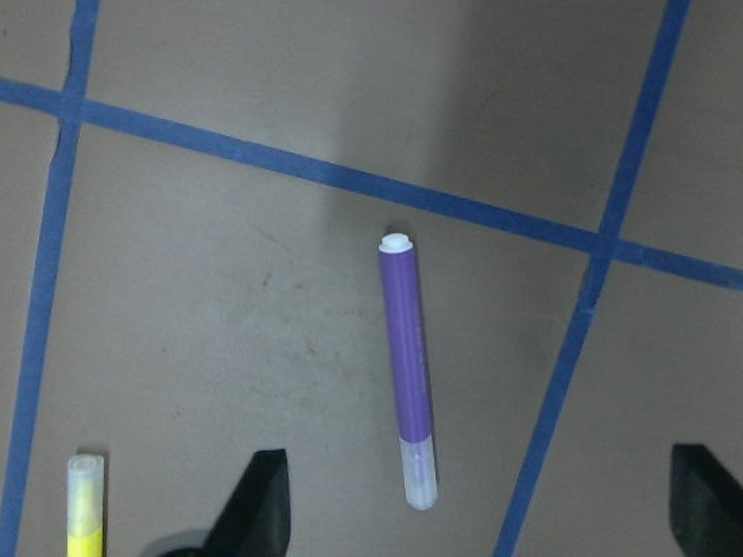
left or right from the jaws to the purple pen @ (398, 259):
Left.
fingers to the purple pen forward along the approach axis:
12.0 centimetres.
the purple pen vertical offset from gripper line, tool frame:
3.4 centimetres up.
